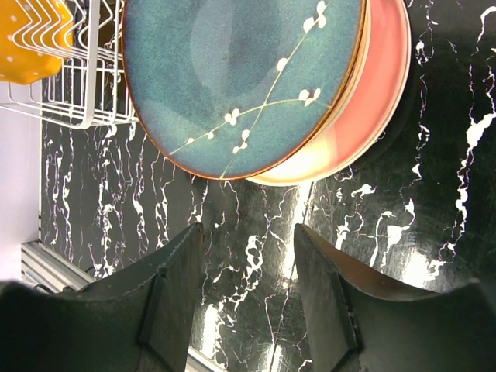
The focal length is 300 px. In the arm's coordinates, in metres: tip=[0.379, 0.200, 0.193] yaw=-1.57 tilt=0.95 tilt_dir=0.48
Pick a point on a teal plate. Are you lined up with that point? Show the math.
Teal plate: at (235, 80)
Going straight down, the gripper lands at: (347, 198)
Error right in the image ≈ -0.060 m
Error up in the image ≈ 0.099 m
Image right, in the arm's axes = (cos(yaw), sin(yaw)) = (cos(-1.57), sin(-1.57)) = (0.001, -1.000)
Image up, in the arm's axes = (-sin(yaw), cos(yaw)) = (1.000, 0.001)
Move = error right * image right + error up * image up = -0.060 * (0.001, -1.000) + 0.099 * (1.000, 0.001) = (0.099, 0.060) m
New position = tip + move = (0.379, 0.200) + (0.099, 0.060) = (0.478, 0.260) m
Length of the move = sqrt(0.099^2 + 0.060^2) = 0.116 m
Lined up (within 0.02 m)? 0.116 >= 0.02, so no
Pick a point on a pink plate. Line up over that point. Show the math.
Pink plate: at (343, 142)
Going straight down, the gripper lands at: (347, 198)
Error right in the image ≈ 0.010 m
Error up in the image ≈ 0.050 m
Image right, in the arm's axes = (cos(yaw), sin(yaw)) = (cos(-1.57), sin(-1.57)) = (0.001, -1.000)
Image up, in the arm's axes = (-sin(yaw), cos(yaw)) = (1.000, 0.001)
Move = error right * image right + error up * image up = 0.010 * (0.001, -1.000) + 0.050 * (1.000, 0.001) = (0.050, -0.010) m
New position = tip + move = (0.379, 0.200) + (0.050, -0.010) = (0.429, 0.190) m
Length of the move = sqrt(0.050^2 + (-0.010)^2) = 0.051 m
Lined up to begin with (within 0.02 m)? 0.051 >= 0.02, so no
